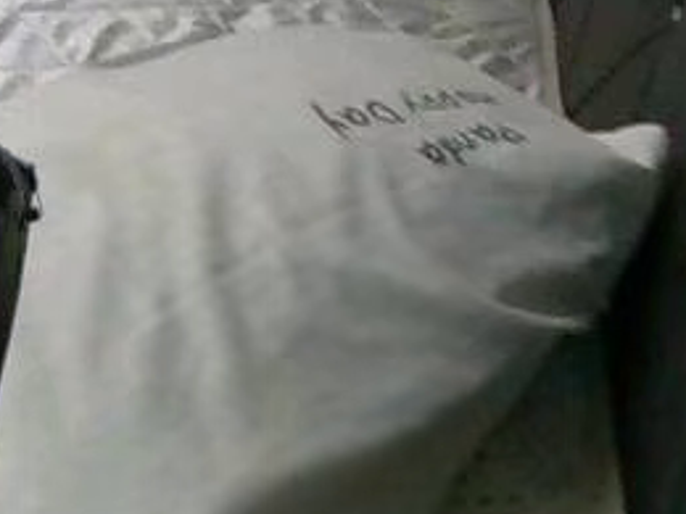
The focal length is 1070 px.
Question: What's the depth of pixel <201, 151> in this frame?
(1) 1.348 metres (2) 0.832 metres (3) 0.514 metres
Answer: (3)

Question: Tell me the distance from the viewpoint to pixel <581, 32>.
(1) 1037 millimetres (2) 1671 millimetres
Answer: (1)

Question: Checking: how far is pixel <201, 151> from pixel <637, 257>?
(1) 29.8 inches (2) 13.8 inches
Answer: (2)

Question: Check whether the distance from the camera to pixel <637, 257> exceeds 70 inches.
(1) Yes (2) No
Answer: (2)

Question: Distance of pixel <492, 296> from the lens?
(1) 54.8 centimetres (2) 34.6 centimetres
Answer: (1)

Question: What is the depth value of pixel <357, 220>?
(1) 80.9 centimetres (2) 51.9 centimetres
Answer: (2)

